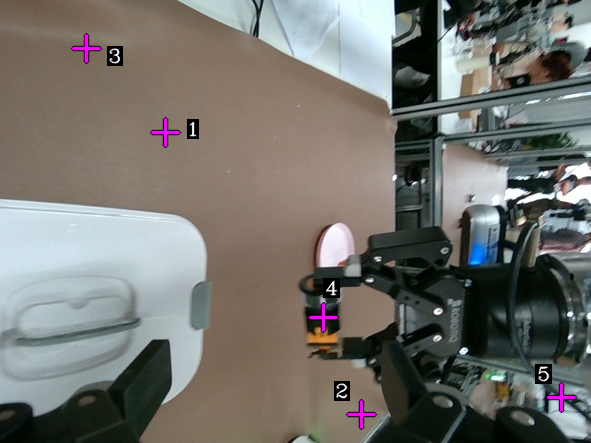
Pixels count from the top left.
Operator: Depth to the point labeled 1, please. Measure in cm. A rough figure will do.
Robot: 60 centimetres
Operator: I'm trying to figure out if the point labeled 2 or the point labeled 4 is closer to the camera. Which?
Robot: the point labeled 4
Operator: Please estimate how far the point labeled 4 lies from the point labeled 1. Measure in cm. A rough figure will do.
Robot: 43 centimetres
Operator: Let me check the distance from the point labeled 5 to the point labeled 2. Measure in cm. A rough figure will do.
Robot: 105 centimetres
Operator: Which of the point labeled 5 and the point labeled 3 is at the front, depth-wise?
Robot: the point labeled 5
